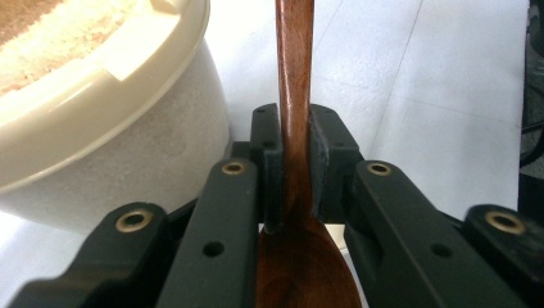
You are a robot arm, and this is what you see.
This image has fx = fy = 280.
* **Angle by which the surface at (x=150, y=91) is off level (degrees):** 84
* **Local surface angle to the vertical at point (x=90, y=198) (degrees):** 4
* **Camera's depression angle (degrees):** 58
